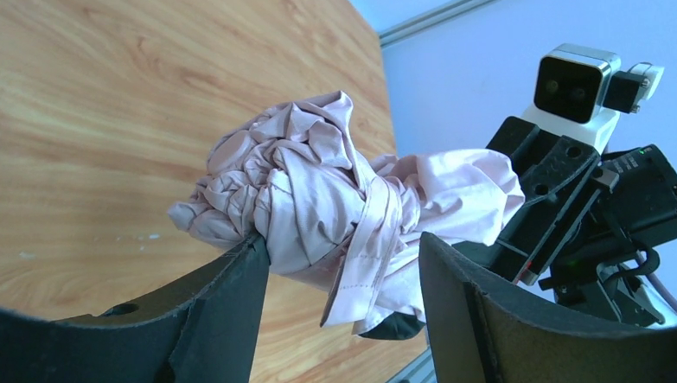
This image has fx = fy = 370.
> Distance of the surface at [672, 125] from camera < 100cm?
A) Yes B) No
A
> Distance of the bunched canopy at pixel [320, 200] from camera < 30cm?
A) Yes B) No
A
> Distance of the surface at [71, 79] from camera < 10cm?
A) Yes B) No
B
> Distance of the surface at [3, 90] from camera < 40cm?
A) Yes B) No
A
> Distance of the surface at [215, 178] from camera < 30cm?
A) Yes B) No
A
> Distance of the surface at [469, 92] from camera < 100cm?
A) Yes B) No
A
